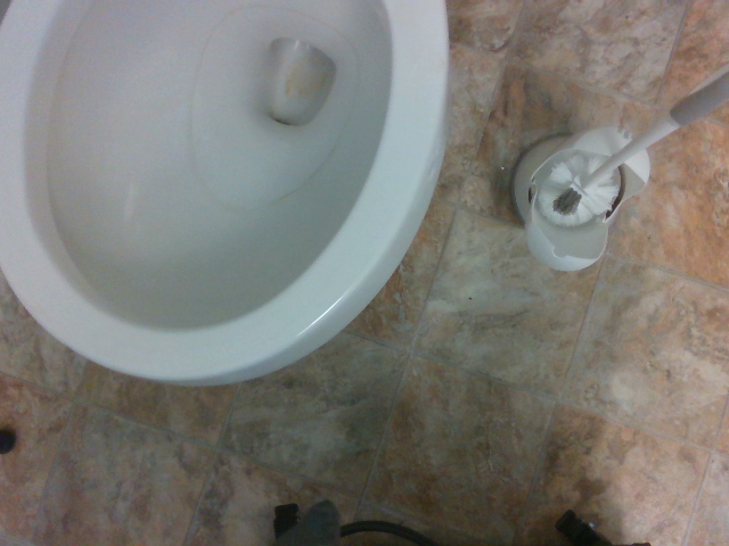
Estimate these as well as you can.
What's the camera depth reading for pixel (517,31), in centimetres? 88.7
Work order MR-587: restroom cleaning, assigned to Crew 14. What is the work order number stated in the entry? The work order number is MR-587.
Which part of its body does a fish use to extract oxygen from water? Its gills
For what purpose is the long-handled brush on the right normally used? Scrubbing toilet bowls
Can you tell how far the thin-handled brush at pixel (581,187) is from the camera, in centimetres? 74.0
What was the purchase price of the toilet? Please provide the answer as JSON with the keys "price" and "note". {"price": null, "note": "The purchase price cannot be determined from the photo."}
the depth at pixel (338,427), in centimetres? 87.4
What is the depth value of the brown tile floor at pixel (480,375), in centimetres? 86.9
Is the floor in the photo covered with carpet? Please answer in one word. No
